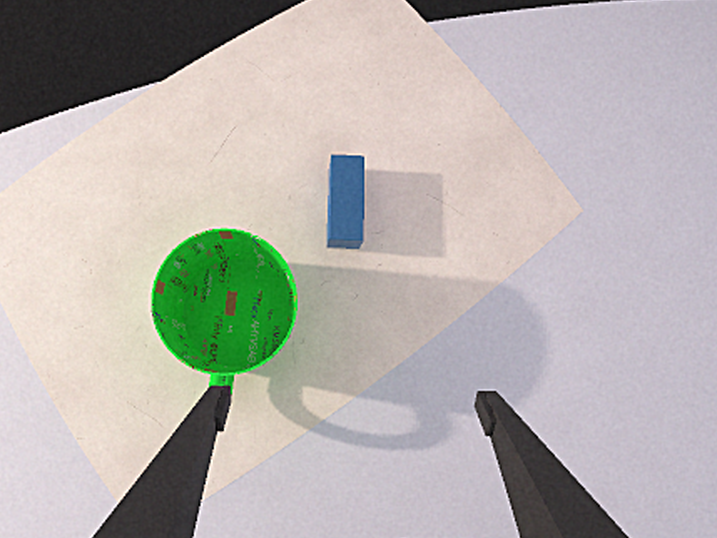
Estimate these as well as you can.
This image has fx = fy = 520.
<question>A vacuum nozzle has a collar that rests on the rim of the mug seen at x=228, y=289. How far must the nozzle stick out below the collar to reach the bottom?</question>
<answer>approximately 74mm</answer>
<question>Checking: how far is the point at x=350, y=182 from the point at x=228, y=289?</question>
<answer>approximately 120mm</answer>
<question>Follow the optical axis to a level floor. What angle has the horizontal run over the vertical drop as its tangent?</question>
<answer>approximately 12°</answer>
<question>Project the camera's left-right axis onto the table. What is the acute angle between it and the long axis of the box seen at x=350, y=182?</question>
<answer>approximately 89°</answer>
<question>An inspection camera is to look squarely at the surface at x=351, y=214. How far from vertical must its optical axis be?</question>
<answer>approximately 0°</answer>
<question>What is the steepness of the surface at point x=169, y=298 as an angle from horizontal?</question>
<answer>approximately 87°</answer>
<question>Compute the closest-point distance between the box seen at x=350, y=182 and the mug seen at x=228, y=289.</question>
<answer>approximately 40mm</answer>
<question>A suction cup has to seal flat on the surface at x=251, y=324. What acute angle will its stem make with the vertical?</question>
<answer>approximately 0°</answer>
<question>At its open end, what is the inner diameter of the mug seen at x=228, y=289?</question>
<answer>approximately 87mm</answer>
